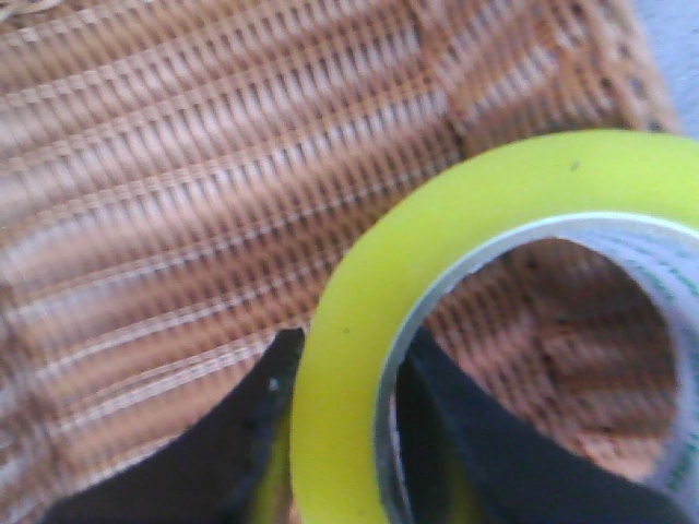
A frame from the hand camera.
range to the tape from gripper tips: 6.6 cm
